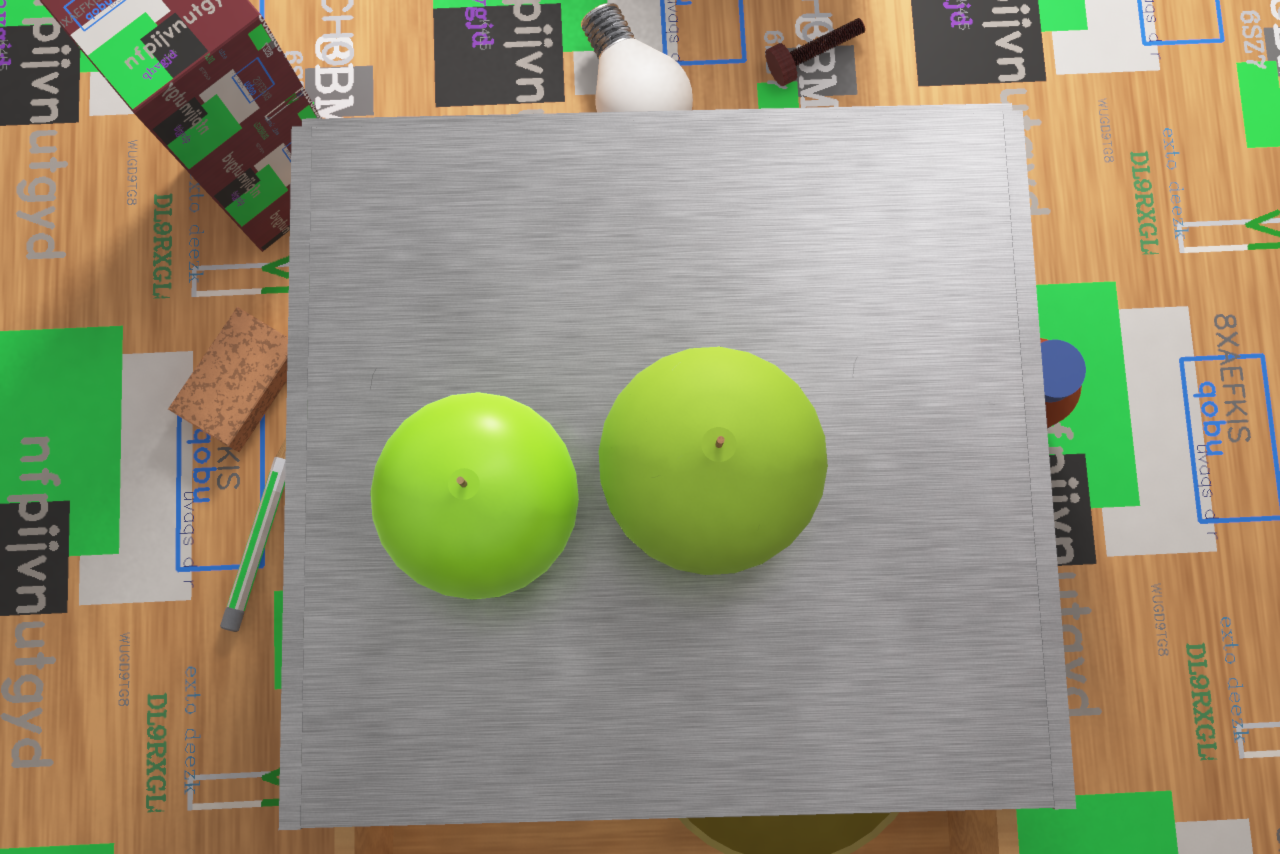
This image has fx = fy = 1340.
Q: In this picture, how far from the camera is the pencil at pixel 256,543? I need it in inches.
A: 30.1 inches
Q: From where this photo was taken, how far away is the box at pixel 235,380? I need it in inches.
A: 30.1 inches
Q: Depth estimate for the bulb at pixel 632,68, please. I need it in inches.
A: 30.1 inches
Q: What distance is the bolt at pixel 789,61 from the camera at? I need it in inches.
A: 31.5 inches
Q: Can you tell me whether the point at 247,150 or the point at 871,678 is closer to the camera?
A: the point at 871,678
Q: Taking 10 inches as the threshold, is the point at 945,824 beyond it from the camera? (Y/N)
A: Y
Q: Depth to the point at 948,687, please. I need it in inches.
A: 20.3 inches
